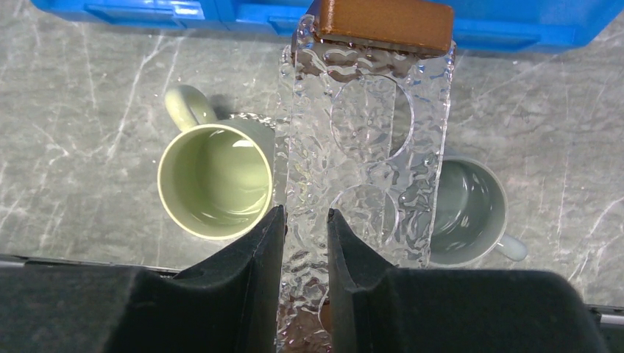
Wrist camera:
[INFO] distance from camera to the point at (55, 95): 0.326 m
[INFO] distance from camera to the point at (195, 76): 0.322 m
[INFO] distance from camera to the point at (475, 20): 0.261 m
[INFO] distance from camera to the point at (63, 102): 0.327 m
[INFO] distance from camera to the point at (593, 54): 0.316 m
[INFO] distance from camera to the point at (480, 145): 0.330 m
